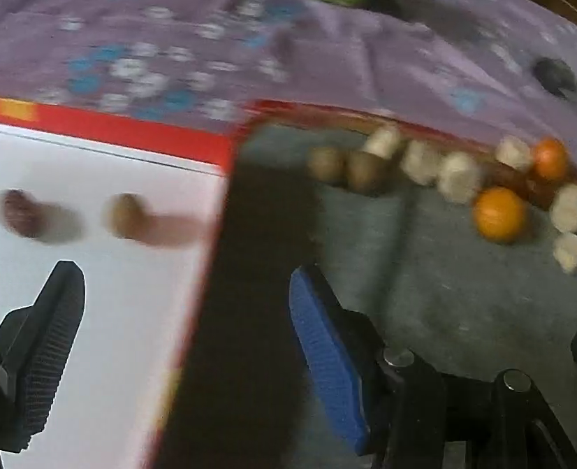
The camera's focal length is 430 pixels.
Relative to the dark red date at pixel <20, 212>, the purple floral cloth at pixel <191, 42> is further back by 13.8 centimeters.
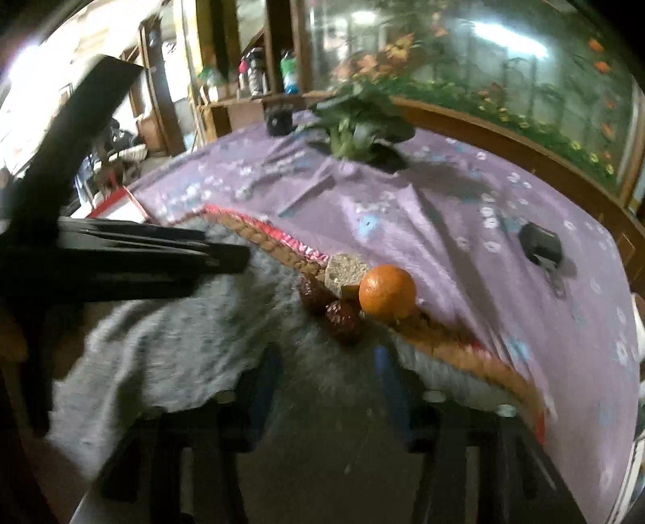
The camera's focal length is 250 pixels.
Relative to pixel <493, 219>, pixel <165, 169> is further back by 16.0 centimeters.
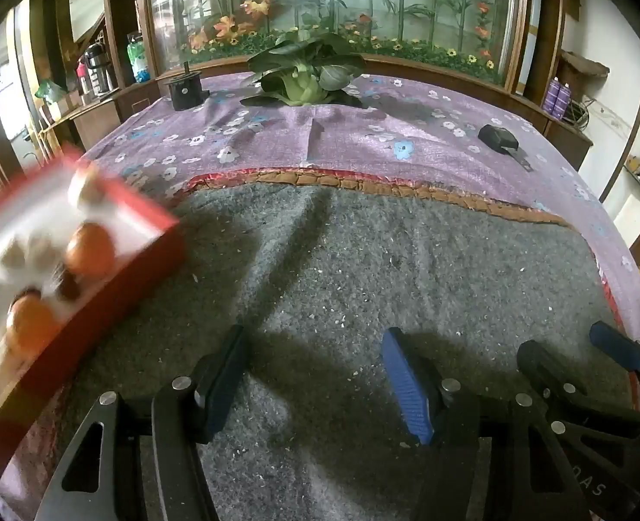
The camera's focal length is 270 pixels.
Relative to the tablecloth at pixel <361, 134>, the small holder at pixel <184, 91> is further back by 8.5 centimeters.
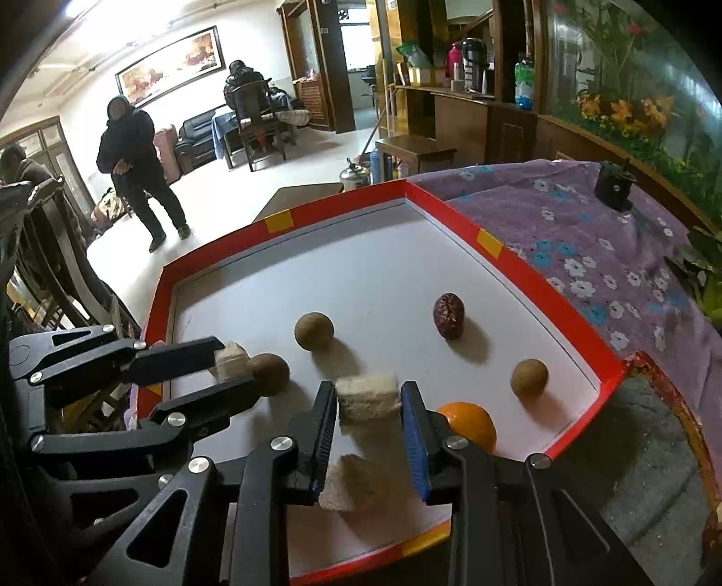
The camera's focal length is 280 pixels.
Relative to the pale block at pixel <368, 397>, the date at pixel <449, 316> is further back by 4.4 centimeters.
